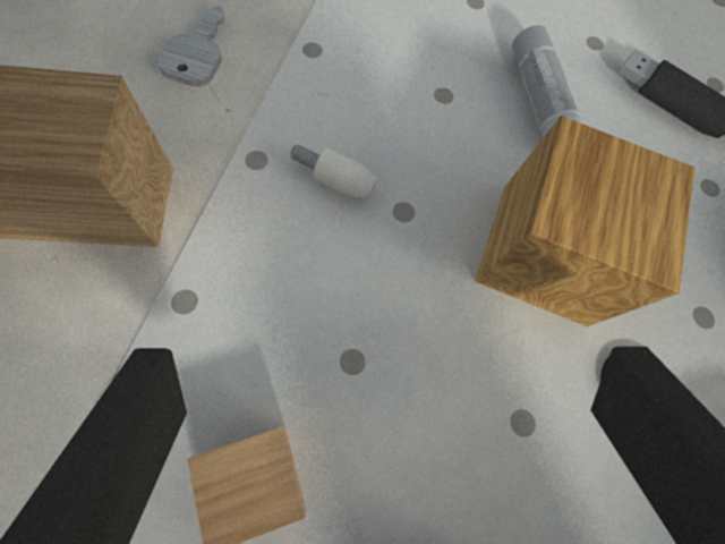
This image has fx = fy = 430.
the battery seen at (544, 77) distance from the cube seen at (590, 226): 8 centimeters
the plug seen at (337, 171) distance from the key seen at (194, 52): 8 centimeters
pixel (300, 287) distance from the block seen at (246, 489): 6 centimeters
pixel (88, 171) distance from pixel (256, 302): 6 centimeters
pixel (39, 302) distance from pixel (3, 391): 3 centimeters
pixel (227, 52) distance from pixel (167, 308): 11 centimeters
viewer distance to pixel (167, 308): 14 centimeters
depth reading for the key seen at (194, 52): 17 centimeters
